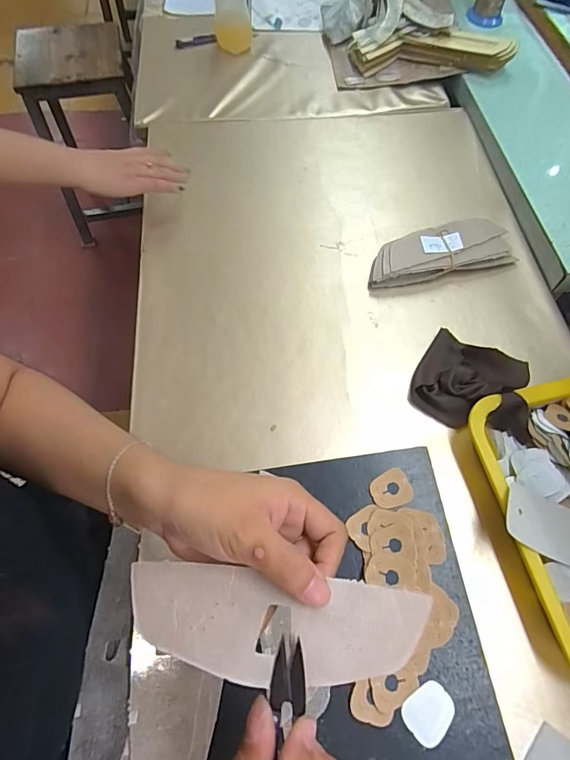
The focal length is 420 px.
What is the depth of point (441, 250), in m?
0.533
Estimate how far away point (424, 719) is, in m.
0.326
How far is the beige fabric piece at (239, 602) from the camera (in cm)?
22.9
